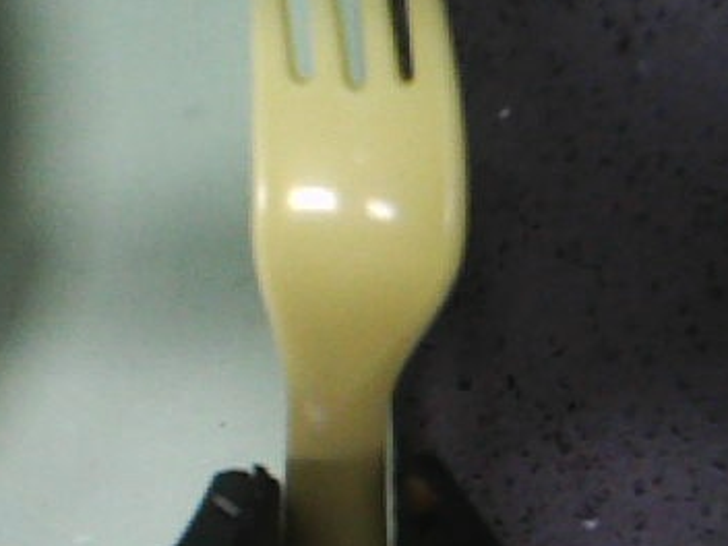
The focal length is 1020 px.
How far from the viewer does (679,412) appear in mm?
199

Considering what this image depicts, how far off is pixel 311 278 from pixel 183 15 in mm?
89

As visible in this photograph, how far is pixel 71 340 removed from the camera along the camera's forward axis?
19.1 cm

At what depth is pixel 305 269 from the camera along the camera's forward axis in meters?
0.11

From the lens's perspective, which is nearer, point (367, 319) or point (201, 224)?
point (367, 319)

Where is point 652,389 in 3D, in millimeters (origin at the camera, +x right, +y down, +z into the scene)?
(55, 22, 199)

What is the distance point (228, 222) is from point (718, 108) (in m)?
0.09

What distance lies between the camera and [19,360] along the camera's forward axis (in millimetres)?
191

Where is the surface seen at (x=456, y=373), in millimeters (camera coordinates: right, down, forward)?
(18, 19, 197)

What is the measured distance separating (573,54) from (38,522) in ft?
0.44

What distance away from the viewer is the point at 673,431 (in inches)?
7.86

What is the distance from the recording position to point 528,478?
0.20 metres

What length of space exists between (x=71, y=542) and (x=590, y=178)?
0.398 feet

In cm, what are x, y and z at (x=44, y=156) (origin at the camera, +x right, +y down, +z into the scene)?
(-5.9, -2.2, 18.7)

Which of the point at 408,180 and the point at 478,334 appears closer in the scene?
the point at 408,180

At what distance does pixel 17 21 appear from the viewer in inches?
7.23

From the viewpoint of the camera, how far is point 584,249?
7.68 inches

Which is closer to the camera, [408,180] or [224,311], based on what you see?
[408,180]

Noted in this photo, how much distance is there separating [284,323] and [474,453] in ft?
0.31

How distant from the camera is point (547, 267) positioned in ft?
0.64

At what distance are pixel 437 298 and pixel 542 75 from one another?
0.294ft
